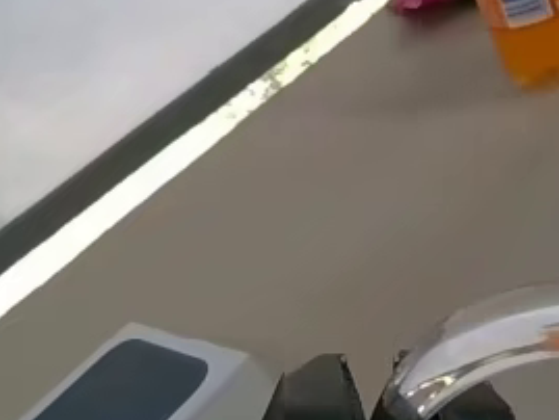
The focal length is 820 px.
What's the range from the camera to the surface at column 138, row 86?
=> 76.0 cm
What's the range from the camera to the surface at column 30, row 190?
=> 71.8 cm
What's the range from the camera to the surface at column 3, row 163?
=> 70.3 cm
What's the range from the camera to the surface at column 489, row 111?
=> 41.7 cm
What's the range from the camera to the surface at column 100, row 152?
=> 74.8 cm
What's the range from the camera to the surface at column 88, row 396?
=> 29.9 cm
